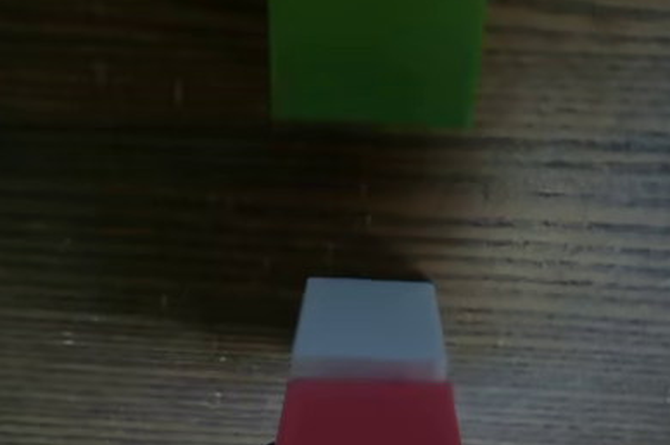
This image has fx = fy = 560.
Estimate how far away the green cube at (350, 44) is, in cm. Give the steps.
Real size: about 2.5 cm
Endpoints: (270, 44), (480, 44)
Size in pixels = 480 - 270 = 210 px
Distance from the camera = focal length * real size / size in pixels = 560 * 2.5 / 210 = 6.7 cm
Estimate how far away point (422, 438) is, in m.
0.082
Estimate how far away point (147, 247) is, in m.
0.110
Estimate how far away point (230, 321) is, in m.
0.118
